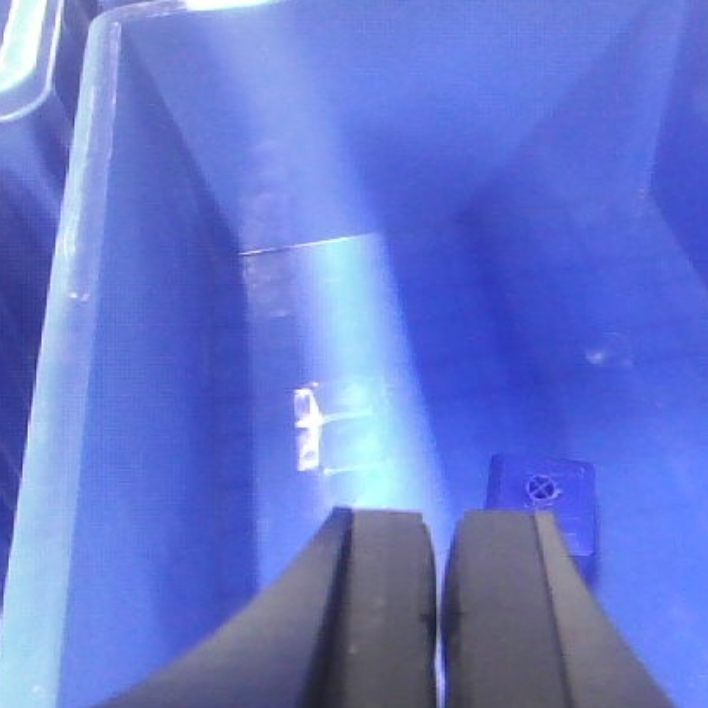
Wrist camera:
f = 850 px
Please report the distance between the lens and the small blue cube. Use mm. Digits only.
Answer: 352
